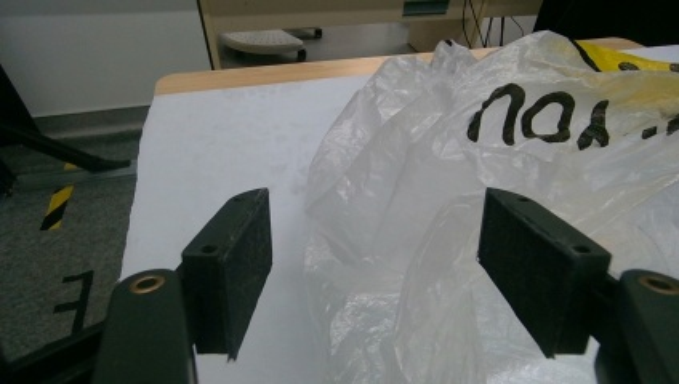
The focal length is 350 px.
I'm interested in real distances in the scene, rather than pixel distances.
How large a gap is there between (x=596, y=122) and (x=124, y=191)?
127.4 centimetres

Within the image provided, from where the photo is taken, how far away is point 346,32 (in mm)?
2211

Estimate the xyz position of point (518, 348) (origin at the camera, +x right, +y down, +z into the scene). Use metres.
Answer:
(0.095, 0.083, 0.184)

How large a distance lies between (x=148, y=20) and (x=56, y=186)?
0.634 m

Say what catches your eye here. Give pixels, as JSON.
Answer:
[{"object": "plastic bag", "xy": [482, 183]}]

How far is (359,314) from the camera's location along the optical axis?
0.194 m

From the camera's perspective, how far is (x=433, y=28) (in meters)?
1.841

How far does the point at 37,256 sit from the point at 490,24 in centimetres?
199.5

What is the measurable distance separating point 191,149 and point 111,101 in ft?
4.170

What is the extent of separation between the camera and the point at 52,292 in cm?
87.3

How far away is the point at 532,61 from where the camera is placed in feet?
0.620

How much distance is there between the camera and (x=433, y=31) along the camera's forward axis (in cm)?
184.8

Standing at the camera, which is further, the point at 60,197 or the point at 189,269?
the point at 60,197

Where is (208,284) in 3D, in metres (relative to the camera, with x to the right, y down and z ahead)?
(-0.025, 0.018, 0.067)

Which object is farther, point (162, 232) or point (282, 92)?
point (282, 92)

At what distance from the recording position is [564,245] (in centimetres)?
6.8

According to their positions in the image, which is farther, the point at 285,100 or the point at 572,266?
the point at 285,100

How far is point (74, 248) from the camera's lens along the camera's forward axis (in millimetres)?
969
